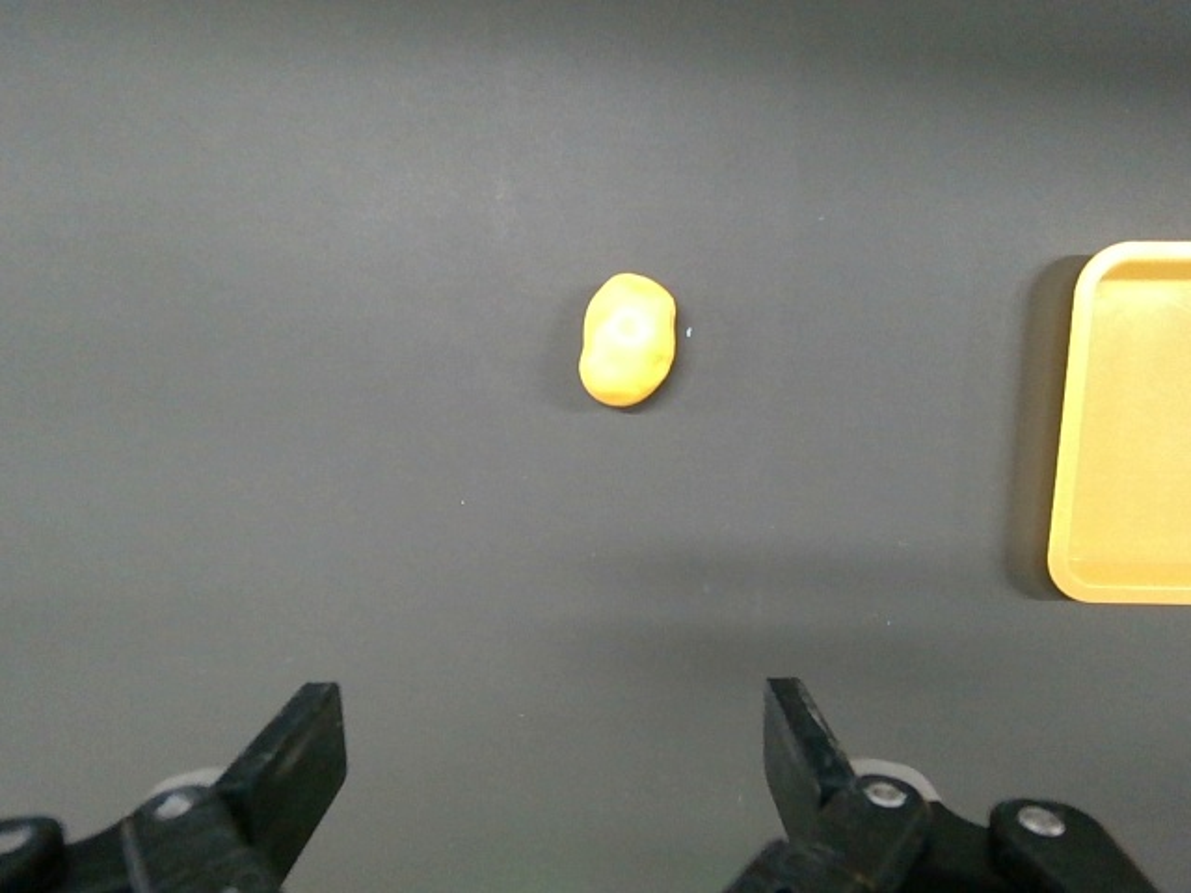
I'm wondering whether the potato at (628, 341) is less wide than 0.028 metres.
No
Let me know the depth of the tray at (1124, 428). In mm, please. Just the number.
538
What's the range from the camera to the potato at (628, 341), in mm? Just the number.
499
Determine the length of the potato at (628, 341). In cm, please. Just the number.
9.3
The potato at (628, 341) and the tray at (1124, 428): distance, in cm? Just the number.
38.3
